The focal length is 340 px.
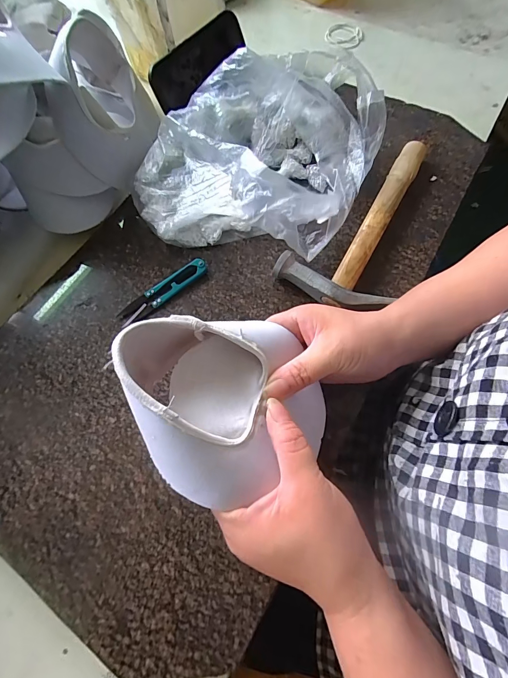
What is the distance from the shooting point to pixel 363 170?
0.35 metres

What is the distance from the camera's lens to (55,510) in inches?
11.58

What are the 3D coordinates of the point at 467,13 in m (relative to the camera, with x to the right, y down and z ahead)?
(0.396, -0.604, 0.580)

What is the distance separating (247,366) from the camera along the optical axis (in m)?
0.26

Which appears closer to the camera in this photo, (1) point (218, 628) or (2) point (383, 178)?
(1) point (218, 628)

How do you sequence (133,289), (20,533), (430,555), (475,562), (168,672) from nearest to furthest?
(475,562), (430,555), (168,672), (20,533), (133,289)

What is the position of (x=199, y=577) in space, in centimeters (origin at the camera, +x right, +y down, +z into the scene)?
(-4.0, 17.5, 27.4)

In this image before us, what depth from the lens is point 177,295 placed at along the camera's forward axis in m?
0.35

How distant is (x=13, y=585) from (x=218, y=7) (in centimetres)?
66.2

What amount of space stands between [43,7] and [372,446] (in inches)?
33.32

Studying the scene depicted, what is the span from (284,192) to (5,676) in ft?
1.39

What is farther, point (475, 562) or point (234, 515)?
point (234, 515)

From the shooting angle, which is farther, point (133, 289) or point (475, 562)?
point (133, 289)

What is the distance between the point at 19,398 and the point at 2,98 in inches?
11.09

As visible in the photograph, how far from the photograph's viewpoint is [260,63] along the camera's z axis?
0.33 meters

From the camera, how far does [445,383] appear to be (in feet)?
0.89

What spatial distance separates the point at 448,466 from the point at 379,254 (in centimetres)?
22.1

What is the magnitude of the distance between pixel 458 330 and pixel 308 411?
13.5 cm

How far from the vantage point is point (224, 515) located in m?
0.22

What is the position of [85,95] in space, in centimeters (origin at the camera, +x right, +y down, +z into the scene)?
(-18.0, -26.3, 34.6)

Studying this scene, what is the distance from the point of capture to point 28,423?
318 millimetres

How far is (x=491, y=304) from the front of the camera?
0.27 metres

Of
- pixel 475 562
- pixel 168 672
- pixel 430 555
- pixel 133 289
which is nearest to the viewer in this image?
pixel 475 562
